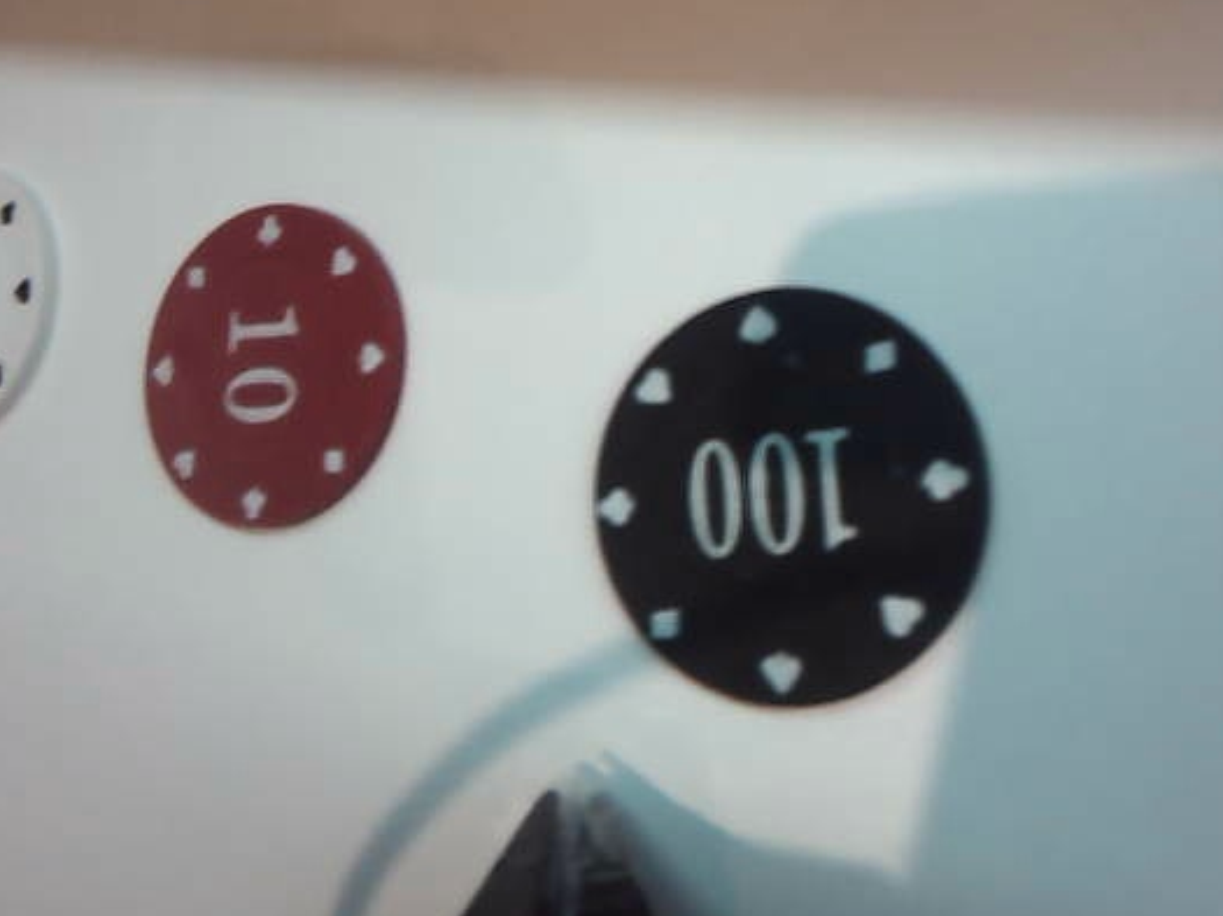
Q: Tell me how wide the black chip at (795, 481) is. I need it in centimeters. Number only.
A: 4.0
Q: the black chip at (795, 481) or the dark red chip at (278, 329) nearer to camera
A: black chip
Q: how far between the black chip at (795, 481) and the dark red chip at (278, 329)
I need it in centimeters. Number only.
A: 6.7
